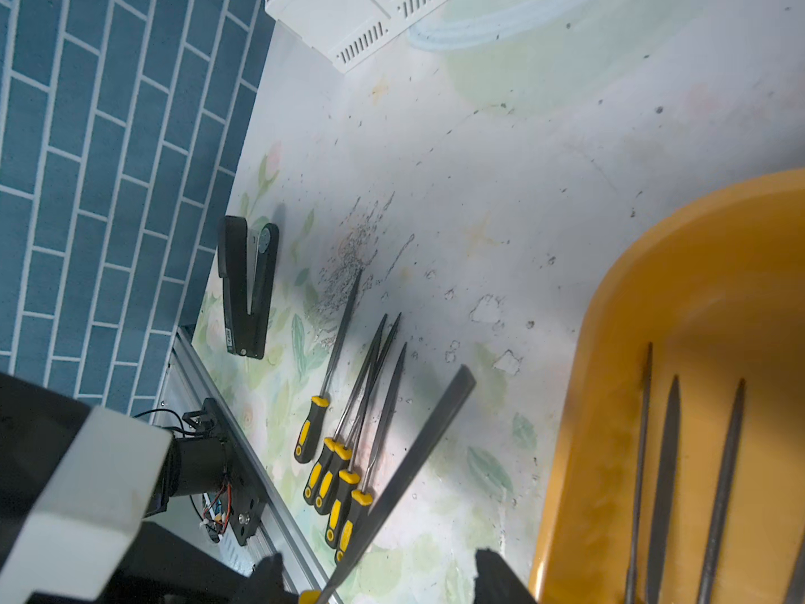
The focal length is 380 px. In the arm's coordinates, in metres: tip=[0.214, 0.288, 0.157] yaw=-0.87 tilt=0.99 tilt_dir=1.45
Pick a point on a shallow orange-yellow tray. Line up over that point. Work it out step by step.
Shallow orange-yellow tray: at (761, 288)
Where the gripper would land: (582, 501)
Offset right in the picture: about 0.077 m
Offset up in the picture: about 0.085 m
Picture right, in the arm's axes = (cos(yaw), sin(yaw)) = (cos(-0.87), sin(-0.87)) = (0.645, -0.764)
Picture up, in the arm's axes = (-sin(yaw), cos(yaw)) = (0.764, 0.645)
Move = offset right * picture right + offset up * picture up = 0.077 * (0.645, -0.764) + 0.085 * (0.764, 0.645) = (0.115, -0.004) m
New position = tip + move = (0.214, 0.288) + (0.115, -0.004) = (0.329, 0.284) m
Length of the move = sqrt(0.115^2 + (-0.004)^2) = 0.115 m
Lined up to begin with (within 0.02 m)? 0.115 >= 0.02, so no
